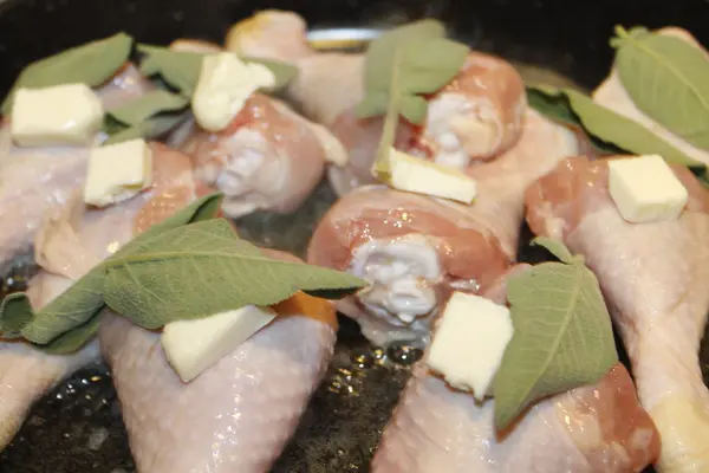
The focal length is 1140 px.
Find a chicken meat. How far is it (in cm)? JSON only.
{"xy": [434, 238], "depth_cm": 33.3}
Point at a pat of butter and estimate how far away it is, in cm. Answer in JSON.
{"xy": [210, 338], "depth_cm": 30.1}
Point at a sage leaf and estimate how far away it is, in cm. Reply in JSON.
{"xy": [208, 276], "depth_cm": 30.4}
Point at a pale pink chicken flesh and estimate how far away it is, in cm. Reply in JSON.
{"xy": [340, 89], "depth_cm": 40.6}
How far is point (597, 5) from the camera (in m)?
0.455
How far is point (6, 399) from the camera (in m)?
0.326
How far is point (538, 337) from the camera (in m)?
0.293
